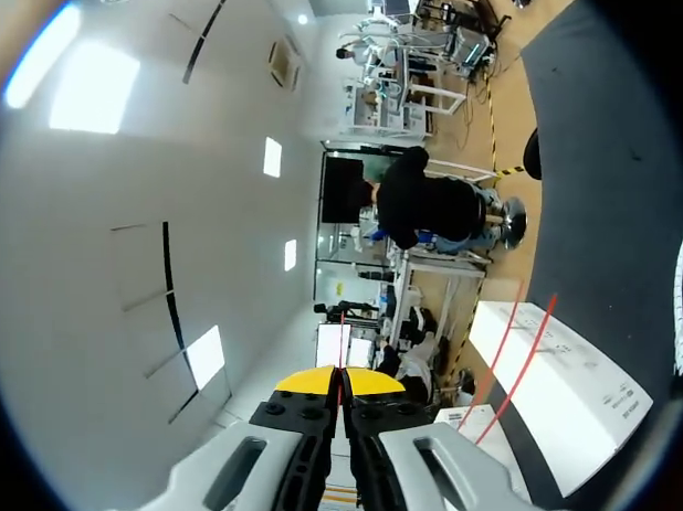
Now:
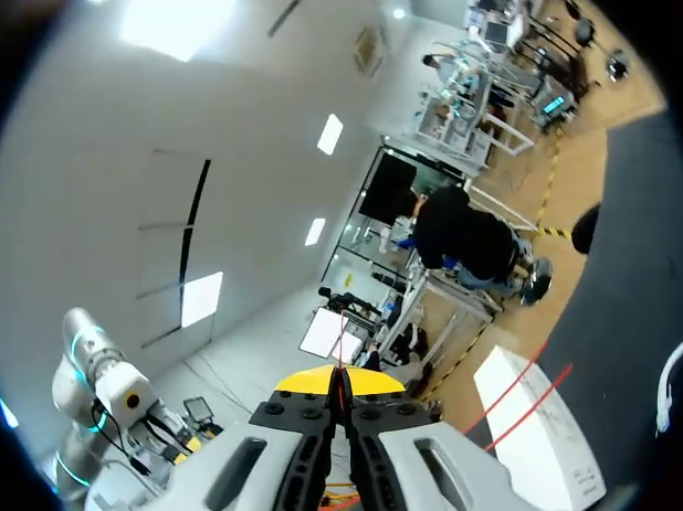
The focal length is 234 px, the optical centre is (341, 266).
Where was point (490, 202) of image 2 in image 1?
[442, 167]
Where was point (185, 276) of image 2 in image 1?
[183, 341]
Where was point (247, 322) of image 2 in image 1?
[258, 363]
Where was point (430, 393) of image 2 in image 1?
[455, 364]
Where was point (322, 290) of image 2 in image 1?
[317, 308]
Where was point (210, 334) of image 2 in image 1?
[228, 388]
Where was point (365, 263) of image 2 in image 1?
[348, 267]
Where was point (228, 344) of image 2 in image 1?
[248, 390]
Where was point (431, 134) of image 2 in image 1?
[367, 123]
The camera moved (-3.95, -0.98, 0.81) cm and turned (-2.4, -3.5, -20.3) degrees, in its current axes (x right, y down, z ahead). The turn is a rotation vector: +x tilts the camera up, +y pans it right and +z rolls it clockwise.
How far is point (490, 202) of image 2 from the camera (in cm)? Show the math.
Match in image 1: (442, 167)
Lens distortion: too large to triangulate
Estimated depth ≈ 265.7 cm
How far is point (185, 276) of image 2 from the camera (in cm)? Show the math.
Match in image 1: (183, 341)
Lens distortion: too large to triangulate
Estimated depth ≈ 190.3 cm
